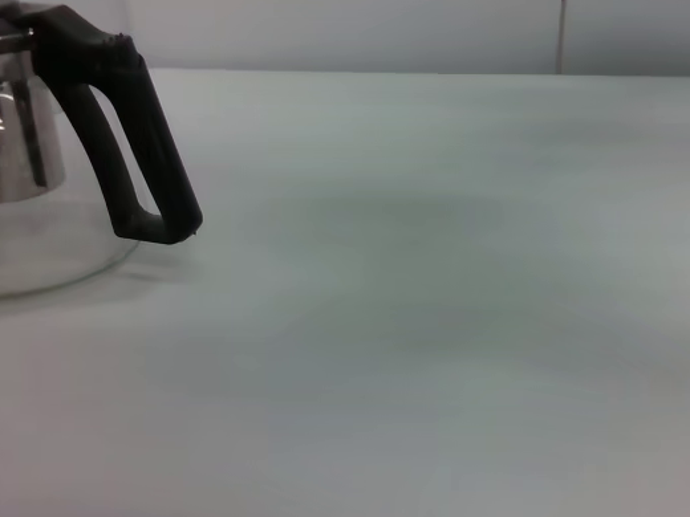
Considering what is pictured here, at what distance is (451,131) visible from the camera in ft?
1.86

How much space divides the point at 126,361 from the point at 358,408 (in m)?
0.10

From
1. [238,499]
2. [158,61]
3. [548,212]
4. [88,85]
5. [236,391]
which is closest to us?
[238,499]

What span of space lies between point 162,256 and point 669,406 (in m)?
0.25

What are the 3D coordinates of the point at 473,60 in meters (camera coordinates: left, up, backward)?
(-0.113, 0.176, -0.725)

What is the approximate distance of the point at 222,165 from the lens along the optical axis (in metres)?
0.53

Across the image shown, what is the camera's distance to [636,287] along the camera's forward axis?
0.36 m

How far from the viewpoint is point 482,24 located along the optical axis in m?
0.71

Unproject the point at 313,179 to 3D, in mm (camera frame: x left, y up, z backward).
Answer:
(19, 49, -497)

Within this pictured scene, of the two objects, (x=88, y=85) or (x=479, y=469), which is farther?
(x=88, y=85)

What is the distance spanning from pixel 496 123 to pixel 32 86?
1.084 ft

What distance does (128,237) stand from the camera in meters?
0.38

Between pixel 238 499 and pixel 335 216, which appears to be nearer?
pixel 238 499

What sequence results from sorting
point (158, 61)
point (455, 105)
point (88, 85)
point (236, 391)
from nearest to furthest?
point (236, 391) → point (88, 85) → point (455, 105) → point (158, 61)

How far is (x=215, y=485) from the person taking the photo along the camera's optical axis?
0.26 metres

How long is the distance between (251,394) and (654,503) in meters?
0.14

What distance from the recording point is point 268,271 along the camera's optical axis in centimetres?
38.9

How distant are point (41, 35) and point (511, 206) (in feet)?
0.82

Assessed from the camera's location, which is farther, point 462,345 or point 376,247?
point 376,247

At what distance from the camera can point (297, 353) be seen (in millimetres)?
323

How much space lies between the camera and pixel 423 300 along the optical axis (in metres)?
0.36

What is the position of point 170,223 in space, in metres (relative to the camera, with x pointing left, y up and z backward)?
(0.078, 0.016, -0.361)
